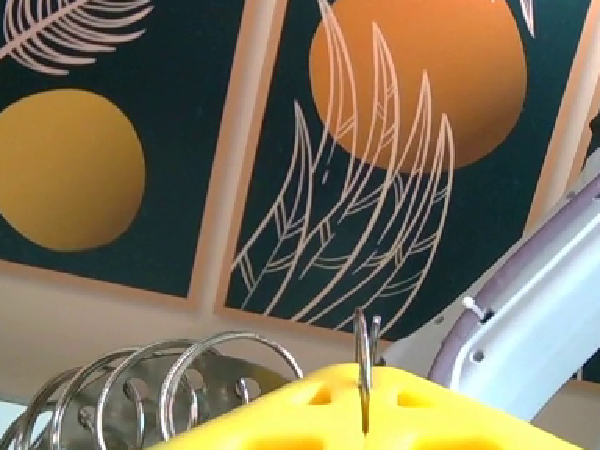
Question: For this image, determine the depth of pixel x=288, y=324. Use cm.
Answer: about 72.1 cm

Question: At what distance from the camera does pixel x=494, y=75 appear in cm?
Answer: about 63.1 cm

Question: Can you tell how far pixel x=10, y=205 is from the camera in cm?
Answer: about 69.8 cm

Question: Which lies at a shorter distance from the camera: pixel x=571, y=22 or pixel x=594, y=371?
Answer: pixel x=571, y=22

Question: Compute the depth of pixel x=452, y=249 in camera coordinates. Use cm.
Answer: about 68.7 cm

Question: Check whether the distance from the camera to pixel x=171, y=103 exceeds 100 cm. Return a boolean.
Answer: false

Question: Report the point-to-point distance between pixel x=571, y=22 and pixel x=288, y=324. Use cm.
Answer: about 45.2 cm

